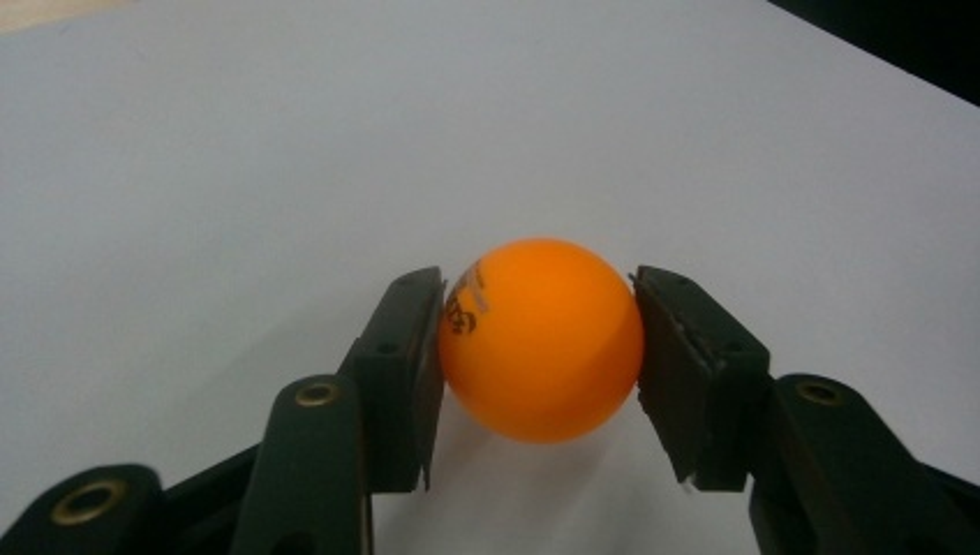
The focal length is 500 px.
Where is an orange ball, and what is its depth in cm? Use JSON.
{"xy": [539, 324], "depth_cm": 7.2}
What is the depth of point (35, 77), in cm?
16.5
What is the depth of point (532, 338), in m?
0.072
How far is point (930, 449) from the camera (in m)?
0.145
